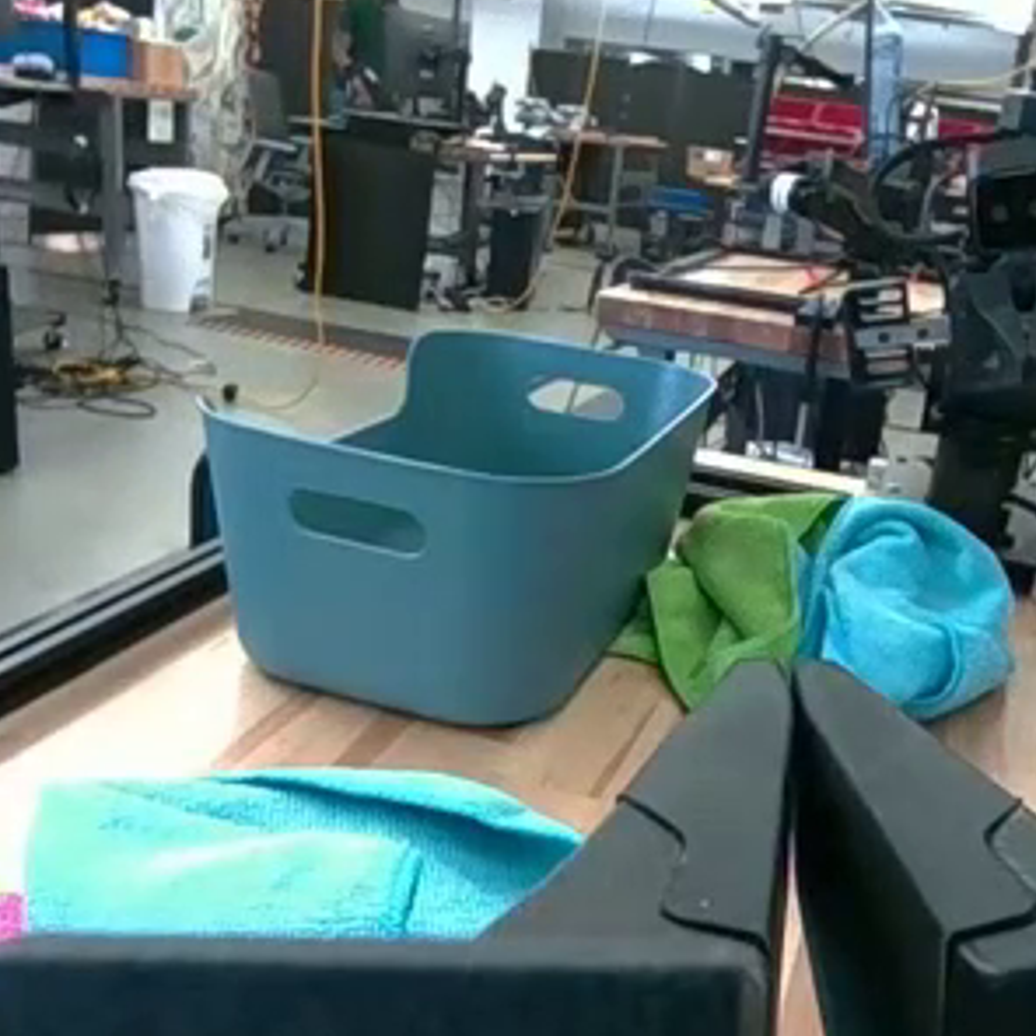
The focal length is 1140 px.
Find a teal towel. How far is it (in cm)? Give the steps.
Pixel: (908, 617)
Opposite edges: (818, 553), (1010, 662)
Size in pixels = sqrt((1010 - 818)^2 + (662 - 553)^2) = 221 px
Physical size ≈ 10.9 cm
Distance from the camera = focal length * physical size / size in pixels = 1140 * 10.9 / 221 = 56.2 cm
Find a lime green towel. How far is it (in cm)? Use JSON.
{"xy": [722, 603], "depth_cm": 54.9}
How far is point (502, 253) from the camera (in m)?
5.558
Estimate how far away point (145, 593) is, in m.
0.531
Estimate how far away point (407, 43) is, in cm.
507.2
